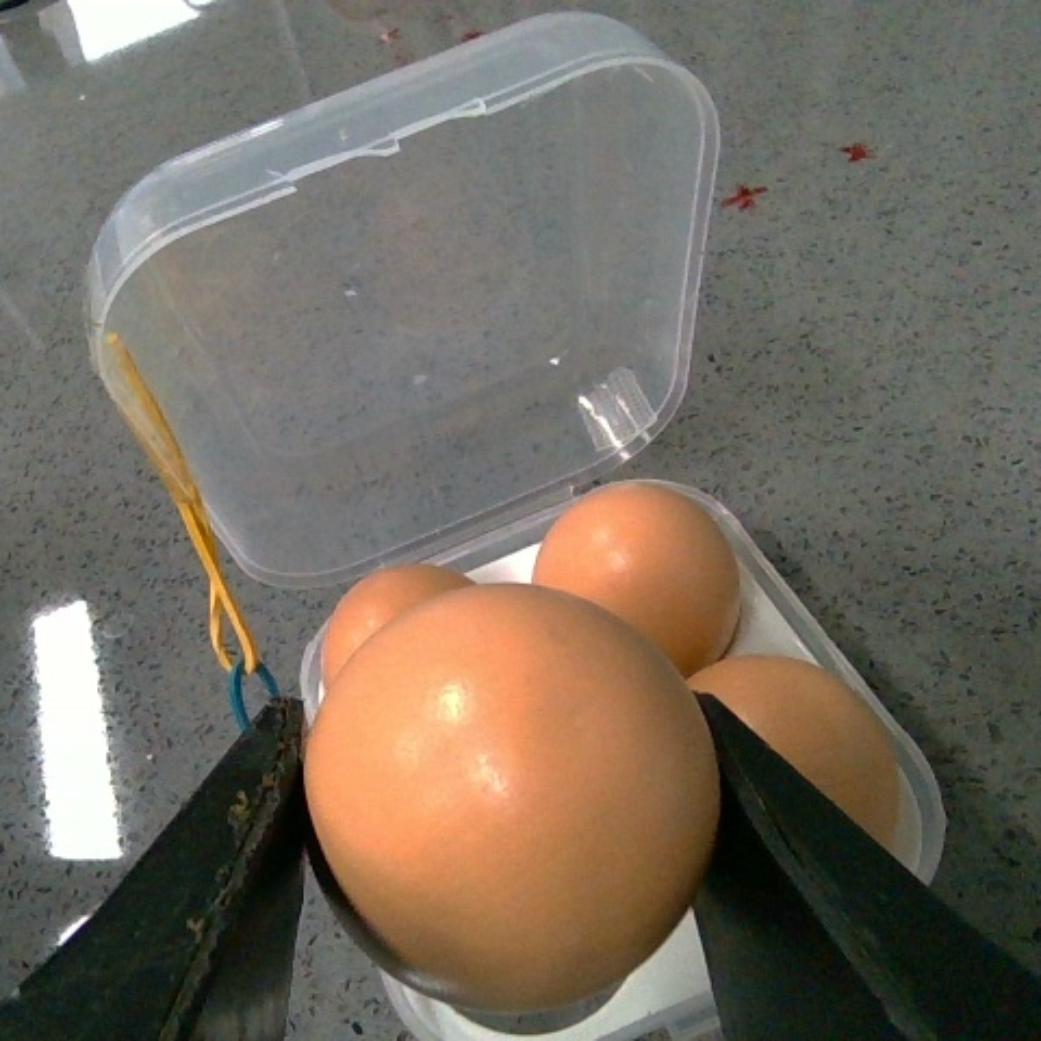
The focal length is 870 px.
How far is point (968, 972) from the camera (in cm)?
6.1
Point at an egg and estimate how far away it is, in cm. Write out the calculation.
Pixel: (515, 775)
Opposite edges: (425, 604), (607, 986)
Apparent size = √((607 - 425)² + (986 - 604)²) = 423 px
Real size ≈ 3.8 cm
Distance = focal length · real size / apparent size = 870 · 3.8 / 423 = 7.8 cm
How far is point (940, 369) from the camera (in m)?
0.245
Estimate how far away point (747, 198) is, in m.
0.314
